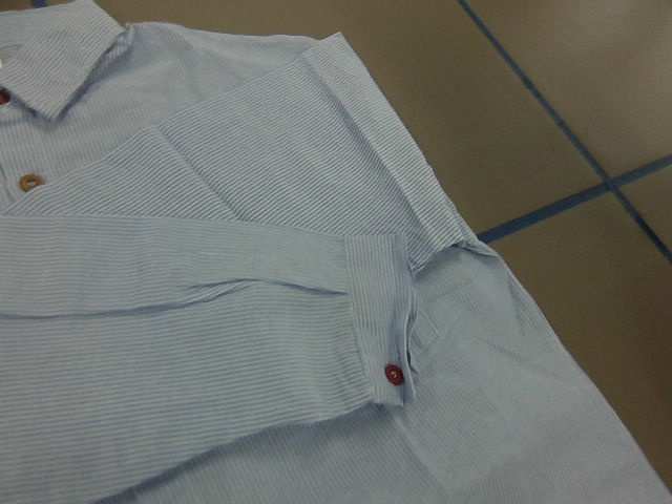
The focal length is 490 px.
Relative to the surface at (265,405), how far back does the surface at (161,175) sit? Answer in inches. Approx. 2.4 inches.
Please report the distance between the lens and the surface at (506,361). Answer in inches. Approx. 12.8 inches.
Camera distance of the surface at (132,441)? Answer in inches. Approx. 9.6 inches.
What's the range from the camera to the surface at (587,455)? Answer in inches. Approx. 12.2 inches.
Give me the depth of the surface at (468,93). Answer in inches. Approx. 17.9 inches.
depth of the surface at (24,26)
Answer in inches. Approx. 13.8 inches.
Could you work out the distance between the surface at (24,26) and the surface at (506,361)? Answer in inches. Approx. 16.3 inches.
